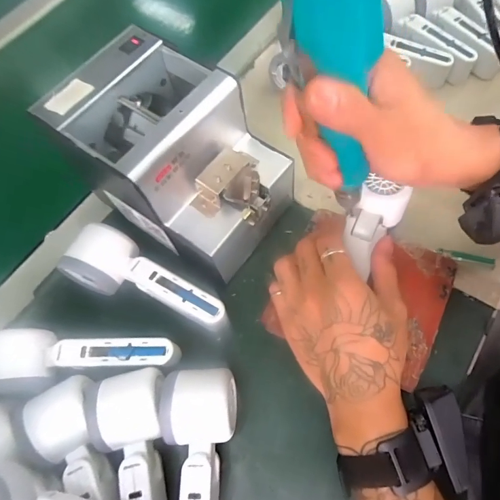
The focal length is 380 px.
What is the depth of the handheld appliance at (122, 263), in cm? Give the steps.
Endpoints: (70, 244), (225, 325)
Actual size: about 16.6 cm
Size in pixels = sqrt((225 - 70)^2 + (325 - 244)^2) = 175 px
Distance = focal length * actual size / size in pixels = 380 * 16.6 / 175 = 36.0 cm
